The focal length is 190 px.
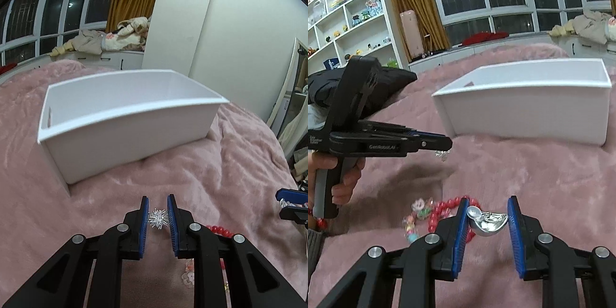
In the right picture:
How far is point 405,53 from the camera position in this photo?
173.4 cm

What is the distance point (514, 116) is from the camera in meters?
0.277

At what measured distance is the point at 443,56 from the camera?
1.828 metres

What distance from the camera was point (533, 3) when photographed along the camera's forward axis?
1.955 meters

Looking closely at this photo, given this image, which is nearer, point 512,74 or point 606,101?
point 606,101

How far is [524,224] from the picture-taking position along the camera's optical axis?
0.086m

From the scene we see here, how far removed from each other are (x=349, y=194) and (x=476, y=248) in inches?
6.99

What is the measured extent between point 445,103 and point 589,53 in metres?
1.833

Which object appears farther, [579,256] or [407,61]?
[407,61]

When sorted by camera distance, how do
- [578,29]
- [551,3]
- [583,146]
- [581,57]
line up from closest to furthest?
[583,146], [578,29], [581,57], [551,3]

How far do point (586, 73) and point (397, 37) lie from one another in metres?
1.782

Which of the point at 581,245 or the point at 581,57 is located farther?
the point at 581,57

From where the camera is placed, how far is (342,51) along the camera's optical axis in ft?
4.438

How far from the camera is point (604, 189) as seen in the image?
0.506ft

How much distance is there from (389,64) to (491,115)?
1553mm

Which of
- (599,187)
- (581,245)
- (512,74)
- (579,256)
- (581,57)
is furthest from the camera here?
(581,57)

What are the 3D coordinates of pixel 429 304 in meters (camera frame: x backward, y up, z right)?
(-0.045, -0.046, -0.012)

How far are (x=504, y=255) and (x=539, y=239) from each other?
90 millimetres

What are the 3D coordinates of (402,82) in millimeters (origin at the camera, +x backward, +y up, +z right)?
(-782, 316, -274)

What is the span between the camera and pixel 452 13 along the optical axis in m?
1.997

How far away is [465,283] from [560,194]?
129 mm

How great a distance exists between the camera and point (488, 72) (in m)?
0.421

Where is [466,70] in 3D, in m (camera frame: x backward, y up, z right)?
(-0.744, 0.352, 0.011)
